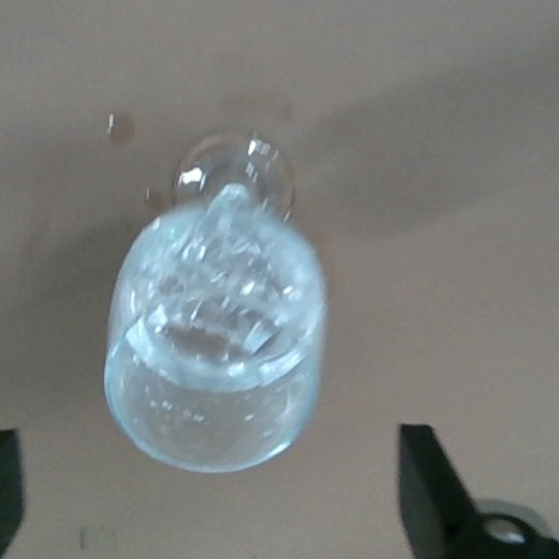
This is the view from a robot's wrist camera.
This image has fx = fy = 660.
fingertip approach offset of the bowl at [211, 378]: 6.7 centimeters
